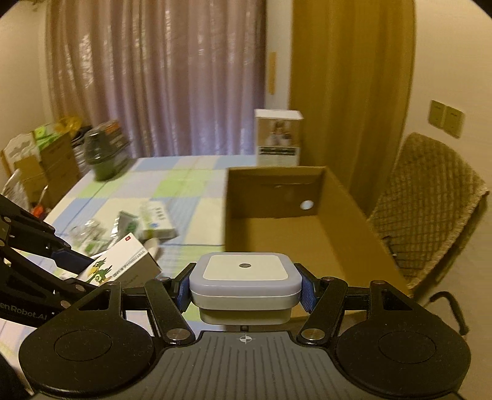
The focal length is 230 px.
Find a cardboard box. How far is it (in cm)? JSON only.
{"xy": [277, 128], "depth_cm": 61.3}
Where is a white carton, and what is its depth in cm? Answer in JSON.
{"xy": [127, 263], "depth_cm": 16.1}
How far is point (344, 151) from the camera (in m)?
0.808
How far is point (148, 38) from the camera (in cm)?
111.7
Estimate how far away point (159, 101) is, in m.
1.417
